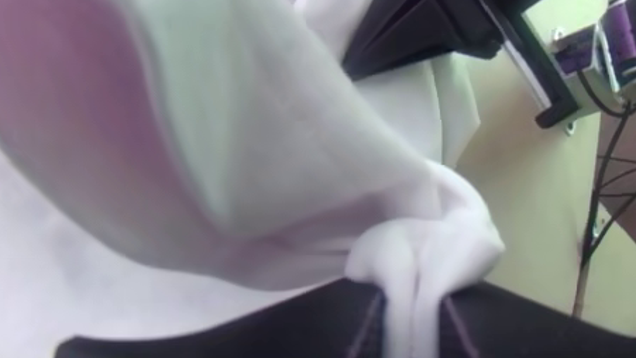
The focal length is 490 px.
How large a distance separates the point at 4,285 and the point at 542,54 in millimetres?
269

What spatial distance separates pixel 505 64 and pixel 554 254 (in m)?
0.177

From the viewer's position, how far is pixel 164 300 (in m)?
0.223

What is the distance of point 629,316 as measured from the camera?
451 mm

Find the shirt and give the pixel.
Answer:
(285, 99)

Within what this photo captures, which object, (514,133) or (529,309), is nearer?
(529,309)

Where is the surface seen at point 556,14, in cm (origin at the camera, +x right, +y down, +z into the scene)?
(26.0, -18.3, 47.0)

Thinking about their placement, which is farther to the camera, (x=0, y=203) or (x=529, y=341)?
(x=0, y=203)

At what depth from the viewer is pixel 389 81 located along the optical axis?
259 mm

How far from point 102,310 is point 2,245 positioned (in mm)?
57

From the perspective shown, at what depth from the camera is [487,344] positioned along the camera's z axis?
5.4 centimetres

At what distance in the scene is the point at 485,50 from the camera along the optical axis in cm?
20.9

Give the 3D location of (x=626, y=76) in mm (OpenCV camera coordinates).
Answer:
(271, -90, 361)

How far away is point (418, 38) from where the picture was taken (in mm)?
219

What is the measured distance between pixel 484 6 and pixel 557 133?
0.276m

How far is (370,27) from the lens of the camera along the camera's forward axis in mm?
238

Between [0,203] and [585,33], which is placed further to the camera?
[585,33]

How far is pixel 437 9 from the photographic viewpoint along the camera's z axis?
206 mm
